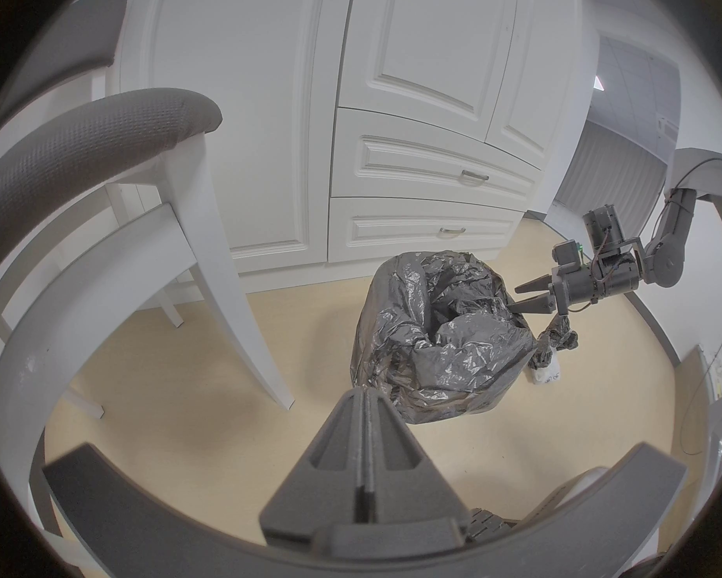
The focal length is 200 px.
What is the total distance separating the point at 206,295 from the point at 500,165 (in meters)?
0.737

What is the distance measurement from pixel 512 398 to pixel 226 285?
60.4 cm

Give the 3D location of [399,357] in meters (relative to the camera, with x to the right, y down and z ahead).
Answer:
(0.036, 0.066, 0.186)

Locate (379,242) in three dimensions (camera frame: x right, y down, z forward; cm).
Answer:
(5.0, -12.8, 55.2)

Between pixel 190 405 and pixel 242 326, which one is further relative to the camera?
pixel 190 405

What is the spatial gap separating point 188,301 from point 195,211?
21.96 inches

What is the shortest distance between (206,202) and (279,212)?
34.1 cm

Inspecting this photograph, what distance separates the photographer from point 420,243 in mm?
606

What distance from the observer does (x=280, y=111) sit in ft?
0.862

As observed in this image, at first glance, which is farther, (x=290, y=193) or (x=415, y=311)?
(x=290, y=193)

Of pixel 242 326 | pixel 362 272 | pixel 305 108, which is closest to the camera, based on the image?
pixel 242 326

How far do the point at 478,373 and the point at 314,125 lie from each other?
0.444 m

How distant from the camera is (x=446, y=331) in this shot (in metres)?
0.192

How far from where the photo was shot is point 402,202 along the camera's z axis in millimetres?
481

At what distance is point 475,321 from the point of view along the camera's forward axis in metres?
0.200

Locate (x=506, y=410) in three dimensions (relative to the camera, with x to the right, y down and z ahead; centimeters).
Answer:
(34.3, 28.7, 36.8)

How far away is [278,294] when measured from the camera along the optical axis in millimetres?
542

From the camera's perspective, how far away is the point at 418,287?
258mm

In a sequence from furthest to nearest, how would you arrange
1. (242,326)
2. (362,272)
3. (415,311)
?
(362,272) → (415,311) → (242,326)

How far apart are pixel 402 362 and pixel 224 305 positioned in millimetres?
161

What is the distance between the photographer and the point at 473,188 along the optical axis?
0.511 m

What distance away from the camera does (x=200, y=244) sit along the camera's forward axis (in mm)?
98

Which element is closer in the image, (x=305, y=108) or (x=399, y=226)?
(x=305, y=108)
